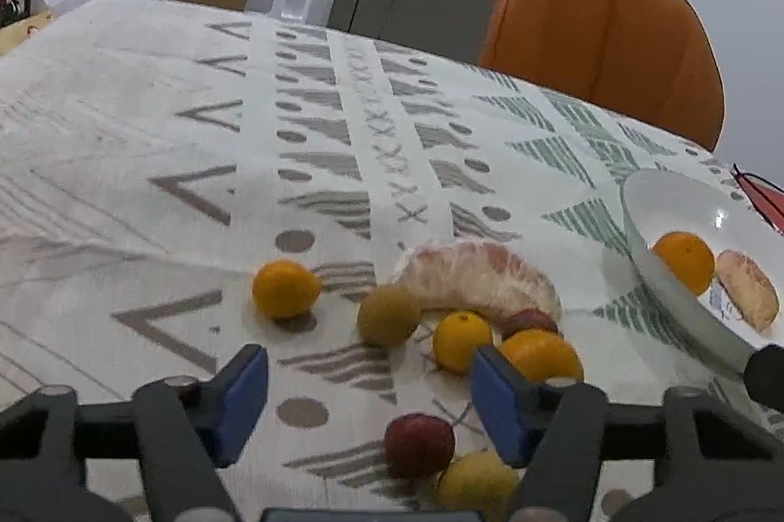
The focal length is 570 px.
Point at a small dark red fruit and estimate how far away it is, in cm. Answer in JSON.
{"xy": [419, 444], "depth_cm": 17.9}
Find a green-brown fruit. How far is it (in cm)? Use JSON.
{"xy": [389, 316], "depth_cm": 22.6}
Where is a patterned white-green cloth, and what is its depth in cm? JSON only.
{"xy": [78, 222], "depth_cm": 23.1}
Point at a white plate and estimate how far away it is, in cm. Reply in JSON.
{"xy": [662, 201], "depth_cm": 37.5}
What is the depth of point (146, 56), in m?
0.39
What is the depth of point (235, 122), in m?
0.34
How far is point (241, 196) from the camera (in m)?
0.28
